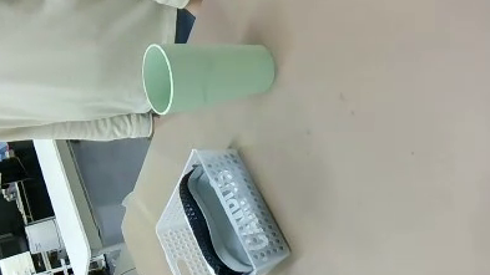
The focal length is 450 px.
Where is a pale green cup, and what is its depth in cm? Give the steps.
Pixel: (186, 76)
Endpoints: (207, 45), (210, 105)
Apparent size = √((210 - 207)² + (105 - 45)²) = 60 px
True size ≈ 6.9 cm
Distance = focal length · true size / apparent size = 450 · 6.9 / 60 = 51.8 cm
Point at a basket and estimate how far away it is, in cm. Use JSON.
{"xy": [243, 213], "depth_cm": 59.5}
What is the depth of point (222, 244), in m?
0.622
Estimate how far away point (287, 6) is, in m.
0.503
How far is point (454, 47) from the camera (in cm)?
34.1
